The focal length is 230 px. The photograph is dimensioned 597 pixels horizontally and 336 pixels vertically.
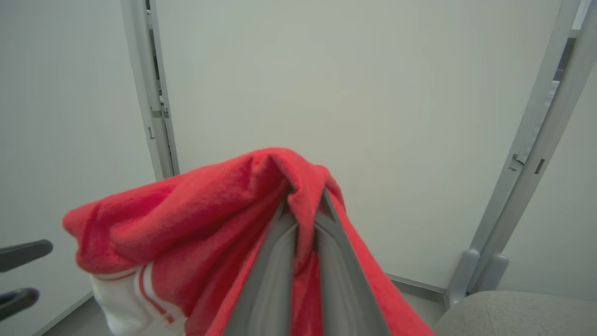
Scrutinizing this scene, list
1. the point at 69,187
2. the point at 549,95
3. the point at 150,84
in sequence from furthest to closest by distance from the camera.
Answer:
the point at 150,84
the point at 69,187
the point at 549,95

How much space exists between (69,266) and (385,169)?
0.858 meters

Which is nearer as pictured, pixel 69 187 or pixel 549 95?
pixel 549 95

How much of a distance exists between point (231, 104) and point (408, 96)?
492 mm

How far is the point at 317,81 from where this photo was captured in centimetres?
58.8

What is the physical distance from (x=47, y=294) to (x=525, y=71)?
3.889 feet

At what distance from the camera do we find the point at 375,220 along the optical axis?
2.215 ft

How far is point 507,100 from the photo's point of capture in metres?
0.469

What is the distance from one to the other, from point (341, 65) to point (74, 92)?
0.625m

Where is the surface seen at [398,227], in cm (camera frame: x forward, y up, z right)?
(65.9, -12.0, 28.7)

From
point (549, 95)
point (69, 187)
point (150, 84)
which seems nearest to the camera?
point (549, 95)

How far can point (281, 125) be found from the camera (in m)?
0.670

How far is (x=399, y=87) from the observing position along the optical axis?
53.2 centimetres

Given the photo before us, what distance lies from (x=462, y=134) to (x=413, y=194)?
0.599 feet

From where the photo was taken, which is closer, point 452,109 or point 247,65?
point 452,109

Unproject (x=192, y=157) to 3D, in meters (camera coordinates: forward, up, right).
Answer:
(0.836, 0.100, -0.388)

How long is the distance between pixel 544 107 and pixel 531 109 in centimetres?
2.5

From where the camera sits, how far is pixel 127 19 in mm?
575

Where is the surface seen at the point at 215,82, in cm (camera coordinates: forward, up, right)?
(68.5, 30.9, -24.9)

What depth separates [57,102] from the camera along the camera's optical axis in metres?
0.473

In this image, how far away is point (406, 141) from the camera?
0.571 metres

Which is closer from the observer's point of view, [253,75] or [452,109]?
[452,109]

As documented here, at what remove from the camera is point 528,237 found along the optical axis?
0.550m
